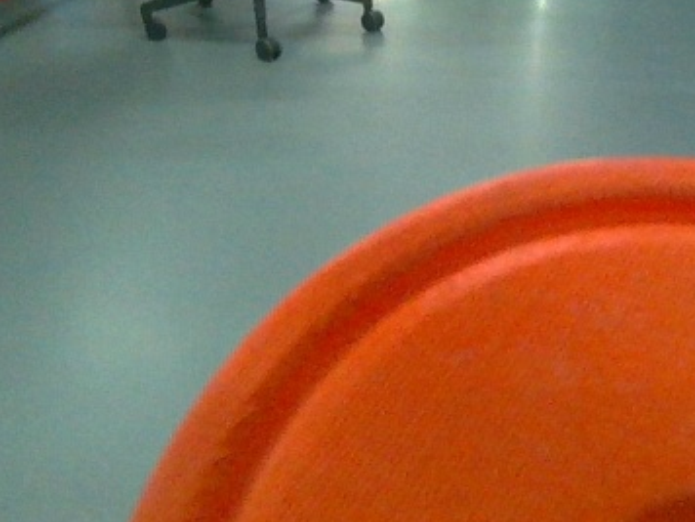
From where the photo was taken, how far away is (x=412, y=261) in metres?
0.110

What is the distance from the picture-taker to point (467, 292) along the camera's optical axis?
10.6 cm

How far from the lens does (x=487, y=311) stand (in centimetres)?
10.4

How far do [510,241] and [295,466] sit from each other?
0.135 feet

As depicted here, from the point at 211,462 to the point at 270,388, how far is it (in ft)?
0.038

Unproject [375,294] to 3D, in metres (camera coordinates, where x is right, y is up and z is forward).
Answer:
(0.004, -0.005, 0.109)

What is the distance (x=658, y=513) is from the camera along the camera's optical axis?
0.306 feet

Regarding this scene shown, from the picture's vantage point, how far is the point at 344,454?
0.103m

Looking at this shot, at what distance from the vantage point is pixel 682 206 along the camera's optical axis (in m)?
0.105

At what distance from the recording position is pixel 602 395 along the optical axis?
97 mm

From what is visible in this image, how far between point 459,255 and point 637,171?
0.028 meters

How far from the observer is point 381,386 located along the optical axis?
0.342 feet

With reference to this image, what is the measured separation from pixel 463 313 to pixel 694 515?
0.126ft

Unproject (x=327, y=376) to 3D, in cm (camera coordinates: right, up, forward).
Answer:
(-0.2, -1.5, 10.7)
